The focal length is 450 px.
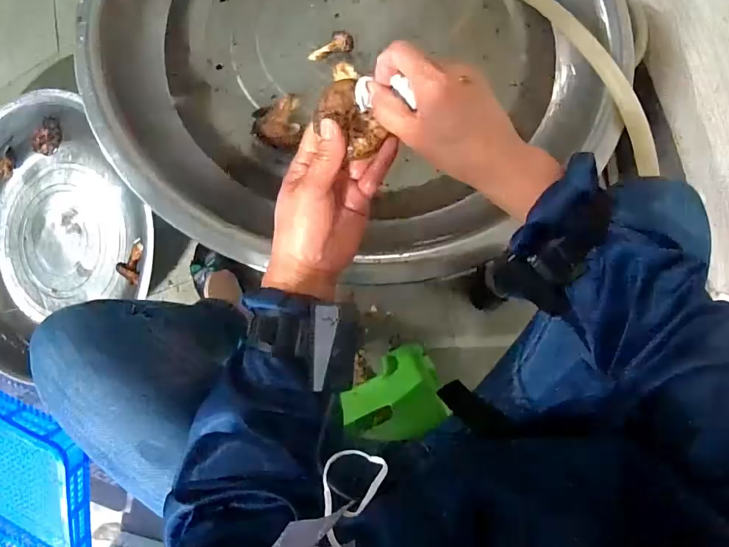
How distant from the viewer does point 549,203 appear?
0.967 ft

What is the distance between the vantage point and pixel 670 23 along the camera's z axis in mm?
625

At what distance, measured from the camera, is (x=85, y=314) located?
340 mm

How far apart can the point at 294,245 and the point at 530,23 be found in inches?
22.08

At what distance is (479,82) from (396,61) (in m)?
0.064

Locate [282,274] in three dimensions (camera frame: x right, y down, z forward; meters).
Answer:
(-0.065, 0.001, 0.358)

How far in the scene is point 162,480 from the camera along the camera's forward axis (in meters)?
0.329

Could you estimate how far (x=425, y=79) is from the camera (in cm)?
29.6

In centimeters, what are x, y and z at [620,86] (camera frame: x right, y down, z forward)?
(33.1, -23.3, 47.5)

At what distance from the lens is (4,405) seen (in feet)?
1.952

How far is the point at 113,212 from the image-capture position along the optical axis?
76.6 cm

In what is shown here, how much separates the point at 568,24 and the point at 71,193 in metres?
0.924

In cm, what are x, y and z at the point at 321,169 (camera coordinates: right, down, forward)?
(-3.3, -8.1, 34.6)

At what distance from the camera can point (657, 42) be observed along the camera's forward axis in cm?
68.0

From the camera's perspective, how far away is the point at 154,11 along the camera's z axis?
0.527m

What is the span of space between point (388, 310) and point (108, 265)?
0.540m

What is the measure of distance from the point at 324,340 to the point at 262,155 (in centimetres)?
37.9
